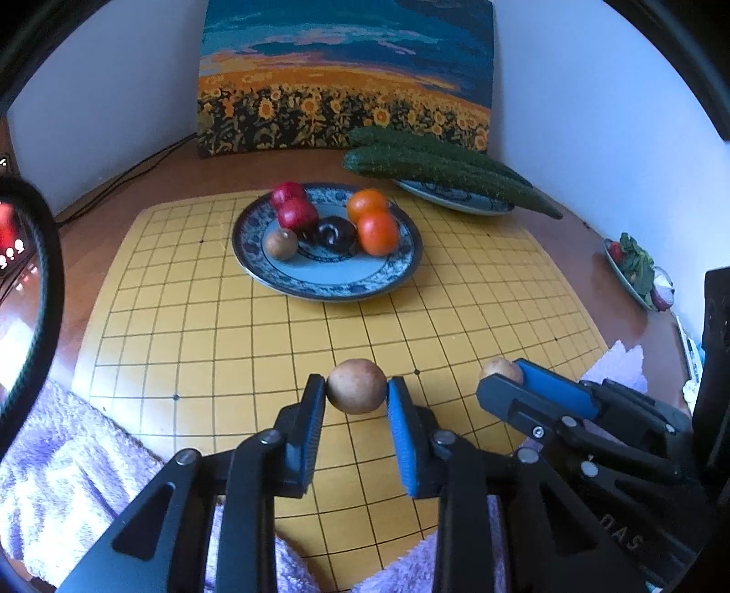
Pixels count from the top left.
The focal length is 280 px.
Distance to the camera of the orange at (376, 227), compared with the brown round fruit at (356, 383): farther.
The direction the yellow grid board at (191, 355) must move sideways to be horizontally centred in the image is right.
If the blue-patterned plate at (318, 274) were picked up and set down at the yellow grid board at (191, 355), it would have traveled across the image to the left.
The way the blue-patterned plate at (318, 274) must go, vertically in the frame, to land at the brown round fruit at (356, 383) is down.
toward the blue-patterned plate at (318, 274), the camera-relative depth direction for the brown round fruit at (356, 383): farther
